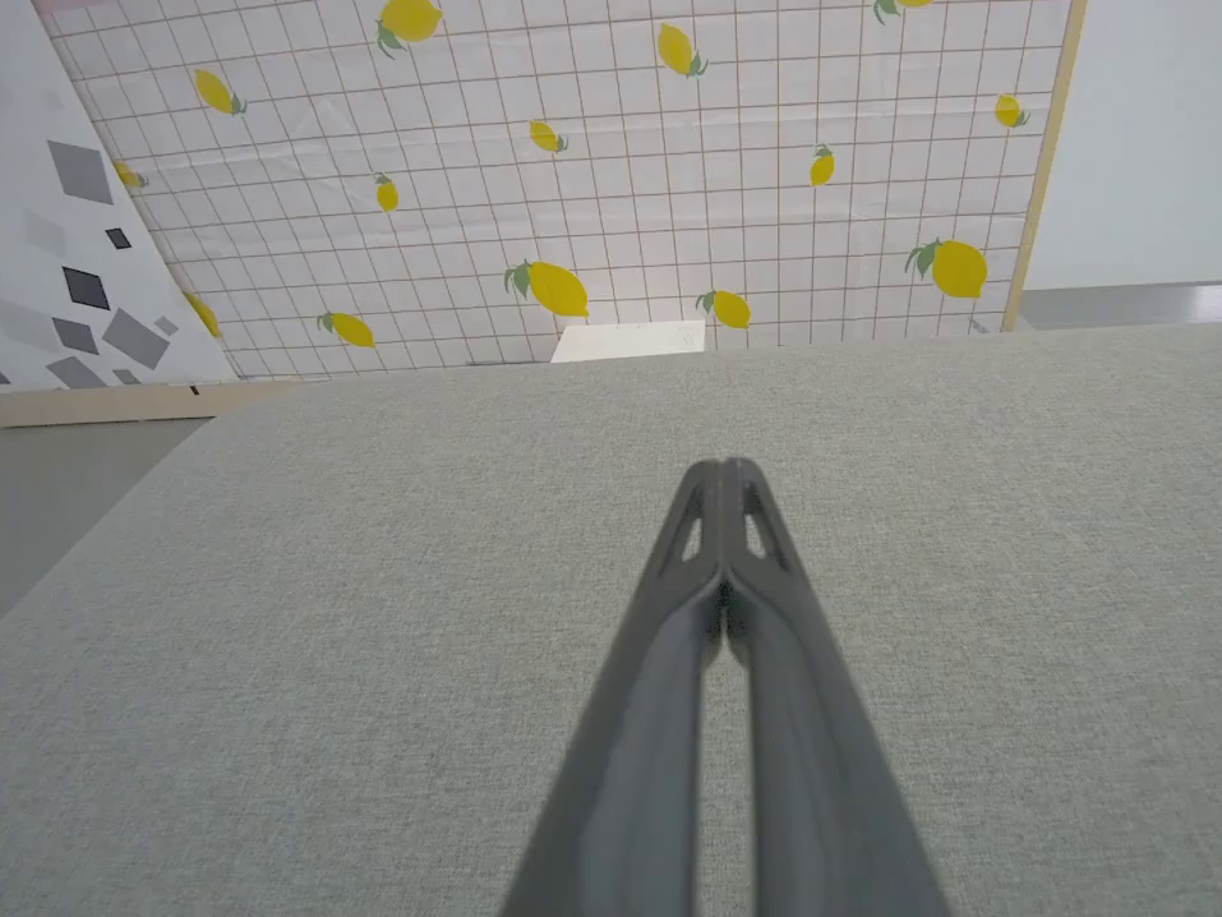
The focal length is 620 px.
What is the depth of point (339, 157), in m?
0.834
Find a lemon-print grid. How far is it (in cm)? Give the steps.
Pixel: (673, 206)
Edges: (142, 187), (1032, 187)
Span in pixels = 1032 - 142 = 890 px
True span ≈ 125.2 cm
Depth = focal length · true span / span in pixels = 620 · 125.2 / 890 = 87.2 cm
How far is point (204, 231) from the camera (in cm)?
90.2
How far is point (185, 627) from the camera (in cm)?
28.2
